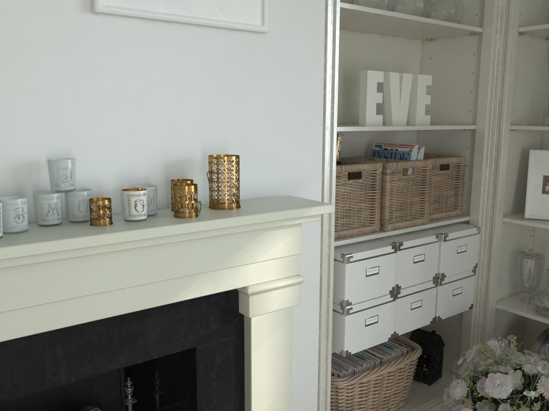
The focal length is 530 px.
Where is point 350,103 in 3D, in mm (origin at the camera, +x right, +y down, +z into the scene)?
(330, -442, 2308)

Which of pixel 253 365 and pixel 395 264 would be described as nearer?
pixel 253 365

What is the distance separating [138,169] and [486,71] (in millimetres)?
1600

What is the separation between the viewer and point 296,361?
1.81 metres

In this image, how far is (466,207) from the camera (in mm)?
2421

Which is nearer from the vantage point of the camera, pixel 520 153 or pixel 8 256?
pixel 8 256

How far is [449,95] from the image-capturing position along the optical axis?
8.01 ft

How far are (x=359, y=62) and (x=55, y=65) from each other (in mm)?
1413

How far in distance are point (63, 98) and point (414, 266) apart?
143 cm

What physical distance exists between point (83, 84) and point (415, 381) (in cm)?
199

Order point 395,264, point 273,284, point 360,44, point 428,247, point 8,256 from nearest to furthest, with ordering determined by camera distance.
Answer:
point 8,256, point 273,284, point 395,264, point 428,247, point 360,44

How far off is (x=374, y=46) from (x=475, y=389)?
1463mm

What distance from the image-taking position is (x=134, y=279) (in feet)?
4.03

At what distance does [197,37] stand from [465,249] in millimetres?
1466

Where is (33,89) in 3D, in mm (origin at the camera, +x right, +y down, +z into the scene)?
(-539, -260, 1208)

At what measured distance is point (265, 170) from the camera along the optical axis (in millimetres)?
1619

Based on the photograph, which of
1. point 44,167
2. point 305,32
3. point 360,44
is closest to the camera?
point 44,167

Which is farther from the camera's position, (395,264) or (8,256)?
(395,264)

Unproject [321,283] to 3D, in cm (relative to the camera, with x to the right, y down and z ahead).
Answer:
(16, 27, 182)

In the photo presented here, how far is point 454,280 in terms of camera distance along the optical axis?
2.26 metres

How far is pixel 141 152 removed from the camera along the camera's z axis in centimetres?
138

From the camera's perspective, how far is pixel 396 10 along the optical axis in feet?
6.91

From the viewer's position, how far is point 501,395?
1783 millimetres
